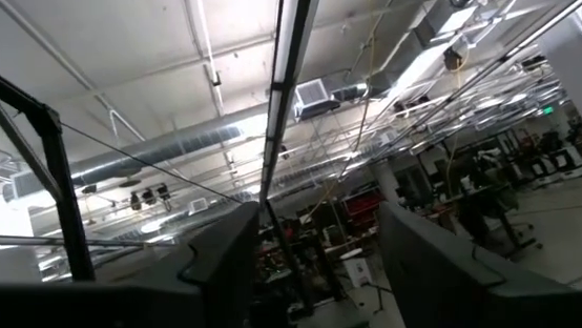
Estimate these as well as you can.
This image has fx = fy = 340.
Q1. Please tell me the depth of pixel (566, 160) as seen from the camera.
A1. 592 centimetres

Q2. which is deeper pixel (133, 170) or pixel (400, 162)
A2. Pixel (400, 162)

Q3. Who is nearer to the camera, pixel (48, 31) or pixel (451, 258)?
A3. Pixel (451, 258)

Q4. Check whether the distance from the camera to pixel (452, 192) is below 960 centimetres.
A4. Yes

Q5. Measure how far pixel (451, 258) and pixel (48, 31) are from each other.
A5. 279 centimetres

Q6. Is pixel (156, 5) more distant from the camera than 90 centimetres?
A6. Yes

